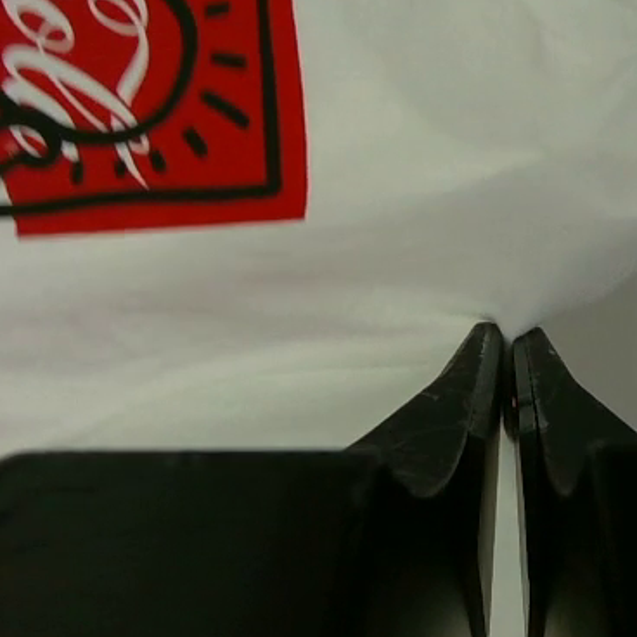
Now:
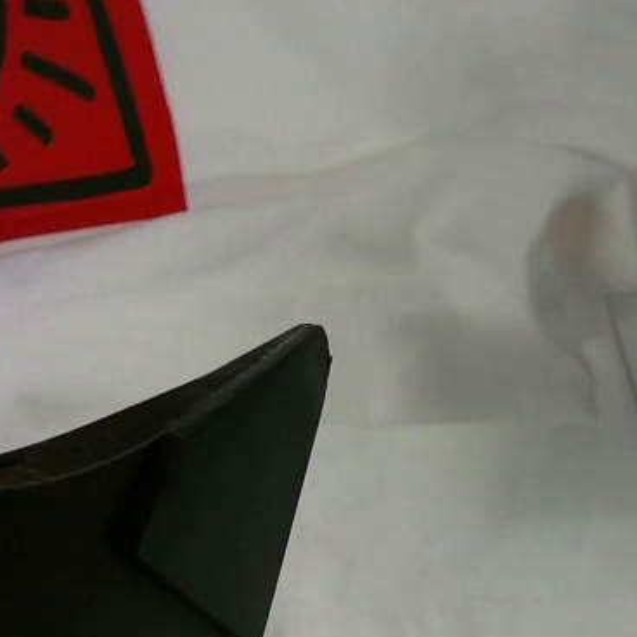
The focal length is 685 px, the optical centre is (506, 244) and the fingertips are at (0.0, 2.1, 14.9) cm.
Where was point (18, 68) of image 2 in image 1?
[194, 100]
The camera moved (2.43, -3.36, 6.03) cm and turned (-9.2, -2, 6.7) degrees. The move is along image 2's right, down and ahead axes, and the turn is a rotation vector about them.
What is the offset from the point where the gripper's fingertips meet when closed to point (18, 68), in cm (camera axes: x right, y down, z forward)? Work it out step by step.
In image 1: (194, 100)
Lens distortion: small
Without the rotation = (194, 100) rotated by (9.2, 2, -6.7) degrees = (188, 22)
Shift in x = 188 - 18 = 170 px
Pixels from centre = 188 - 506 = -318 px
Depth = (focal length × move right - pixels from centre × move ahead) / shift = (685 × 2.43 - (-318) × 6.03) / 170 = (1664.55 - (-1917.54)) / 170 = 3582.09 / 170 = 21.1 cm
Right of the camera ≈ -15.3 cm
Down from the camera ≈ -5.5 cm
Offset = (right, down, depth) - fingertips = (-15.3, -5.5, 21.1) - (0.0, 2.1, 14.9) = (-15.3, -7.6, 6.2) cm
Between the fingers? no
